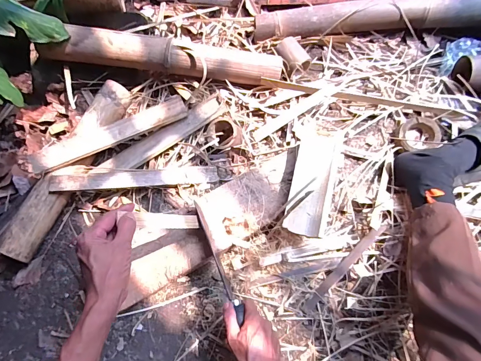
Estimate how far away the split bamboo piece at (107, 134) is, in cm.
70.6
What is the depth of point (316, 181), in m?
0.607
